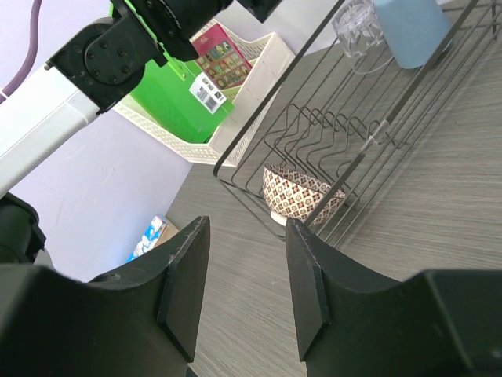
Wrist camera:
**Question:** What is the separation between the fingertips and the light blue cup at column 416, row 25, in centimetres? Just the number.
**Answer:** 39.3

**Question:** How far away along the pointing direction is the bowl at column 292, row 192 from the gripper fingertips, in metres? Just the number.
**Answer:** 0.143

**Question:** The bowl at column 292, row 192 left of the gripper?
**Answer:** no

